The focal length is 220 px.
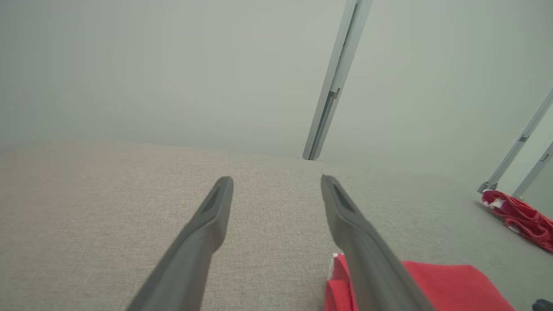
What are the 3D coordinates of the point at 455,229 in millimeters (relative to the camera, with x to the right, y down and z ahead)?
(299, 122, 350)

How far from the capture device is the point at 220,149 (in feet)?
2.403

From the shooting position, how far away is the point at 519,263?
0.310 m

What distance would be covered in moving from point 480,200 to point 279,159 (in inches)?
19.19

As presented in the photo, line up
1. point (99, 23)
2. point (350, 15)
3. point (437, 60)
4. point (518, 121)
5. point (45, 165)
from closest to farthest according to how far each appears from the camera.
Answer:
point (45, 165), point (99, 23), point (350, 15), point (437, 60), point (518, 121)

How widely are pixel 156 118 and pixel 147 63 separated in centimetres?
14.8

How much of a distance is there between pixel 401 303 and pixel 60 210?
1.063ft

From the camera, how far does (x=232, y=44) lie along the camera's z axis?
608 millimetres

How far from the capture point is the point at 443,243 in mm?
306

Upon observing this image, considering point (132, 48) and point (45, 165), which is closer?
point (45, 165)

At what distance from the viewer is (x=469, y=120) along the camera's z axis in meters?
0.883

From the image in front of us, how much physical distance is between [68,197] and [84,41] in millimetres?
482

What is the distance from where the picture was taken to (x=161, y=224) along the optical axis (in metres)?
0.241

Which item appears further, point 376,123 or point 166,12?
point 376,123

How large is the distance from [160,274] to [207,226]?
0.021 metres

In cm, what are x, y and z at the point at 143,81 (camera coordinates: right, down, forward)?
(-35.6, -19.9, 60.1)

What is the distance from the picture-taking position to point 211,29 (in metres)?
0.583

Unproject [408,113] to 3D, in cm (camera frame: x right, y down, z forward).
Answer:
(49.4, -15.5, 81.9)

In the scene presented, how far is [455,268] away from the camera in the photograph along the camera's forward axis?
0.203 meters

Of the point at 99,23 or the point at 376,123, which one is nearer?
the point at 99,23

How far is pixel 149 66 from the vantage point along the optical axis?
1.932 feet

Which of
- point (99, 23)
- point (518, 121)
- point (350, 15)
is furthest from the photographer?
point (518, 121)

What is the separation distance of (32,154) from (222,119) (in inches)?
17.10
